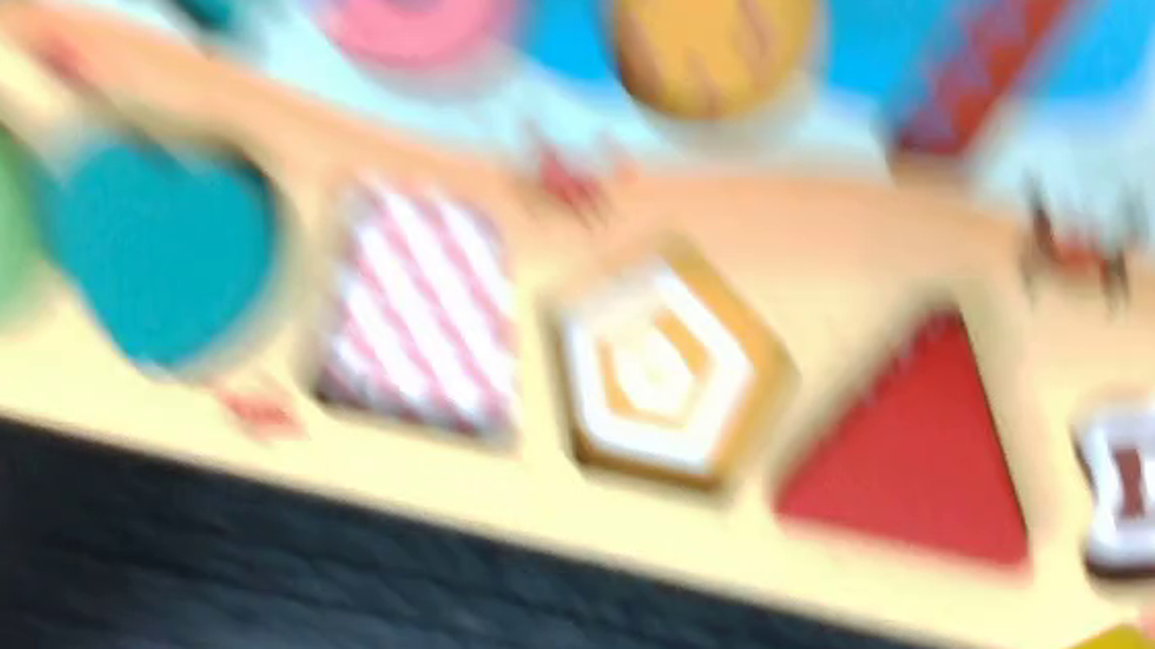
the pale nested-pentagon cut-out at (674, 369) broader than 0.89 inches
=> yes
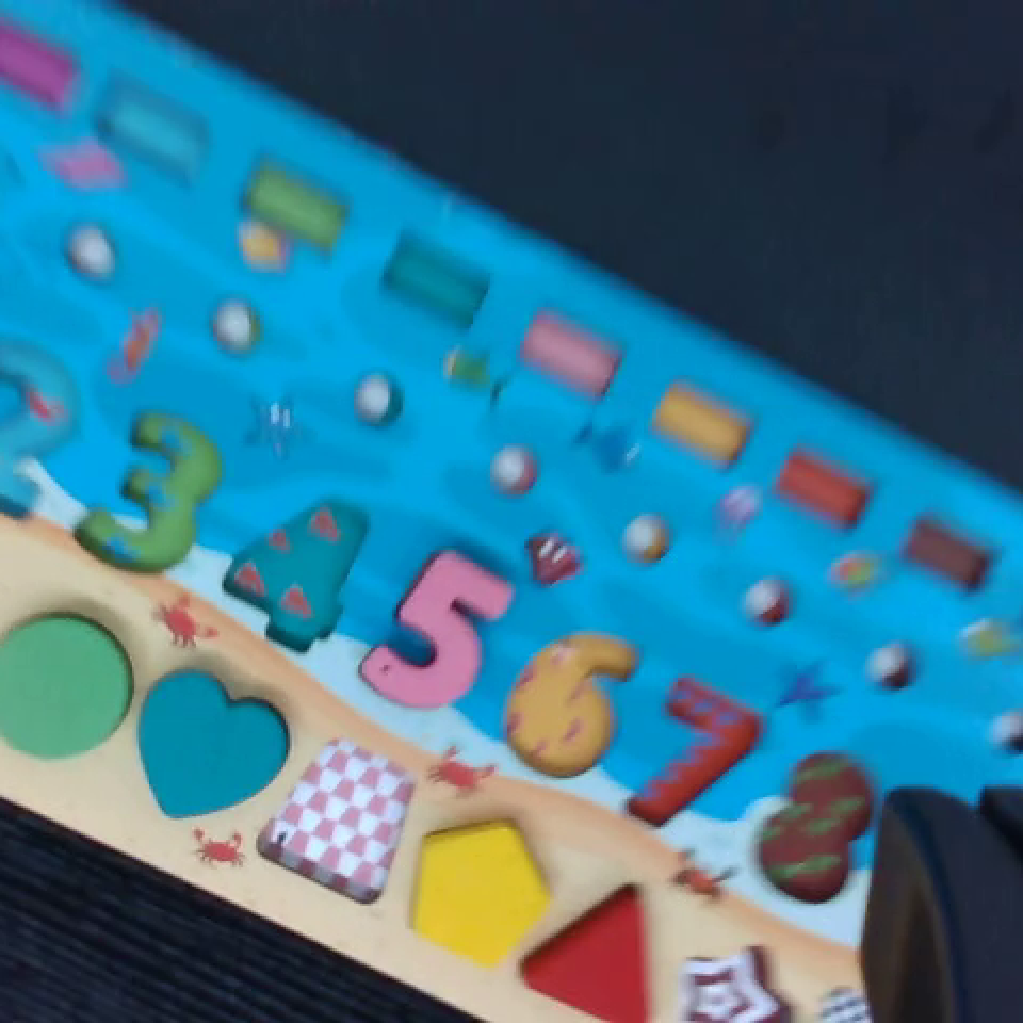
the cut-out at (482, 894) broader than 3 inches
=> no
